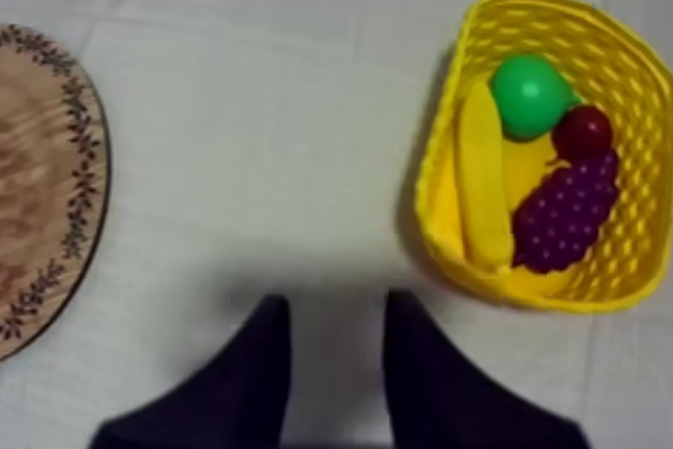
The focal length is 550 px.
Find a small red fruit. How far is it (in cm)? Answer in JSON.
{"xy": [584, 129], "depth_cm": 39.4}
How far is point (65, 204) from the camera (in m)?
0.37
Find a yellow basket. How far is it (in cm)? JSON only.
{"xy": [556, 4], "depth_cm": 36.1}
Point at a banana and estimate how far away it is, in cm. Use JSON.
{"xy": [482, 177], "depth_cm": 38.5}
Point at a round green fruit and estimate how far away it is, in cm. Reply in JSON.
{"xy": [532, 94], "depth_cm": 38.9}
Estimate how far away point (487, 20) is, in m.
0.37
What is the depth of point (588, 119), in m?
0.40
